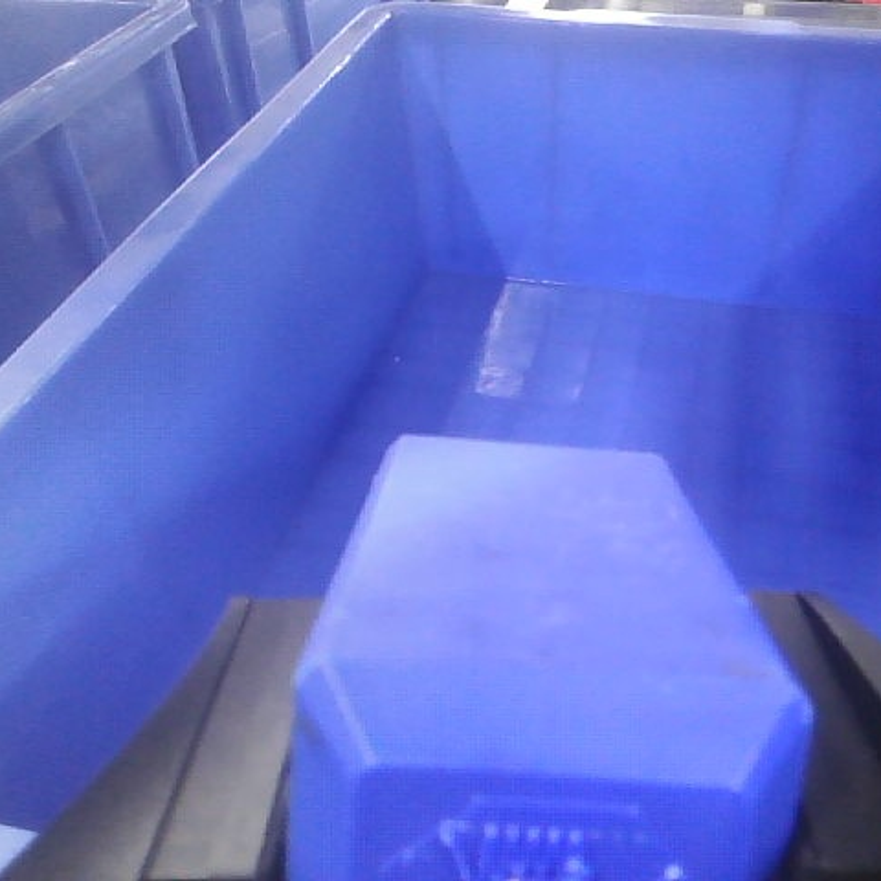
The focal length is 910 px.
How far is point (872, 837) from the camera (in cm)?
7.4
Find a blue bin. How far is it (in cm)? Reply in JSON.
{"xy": [788, 257], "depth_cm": 54.7}
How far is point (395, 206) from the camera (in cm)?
54.1
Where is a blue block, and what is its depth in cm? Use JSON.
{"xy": [547, 689], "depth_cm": 6.9}
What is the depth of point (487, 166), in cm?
55.5
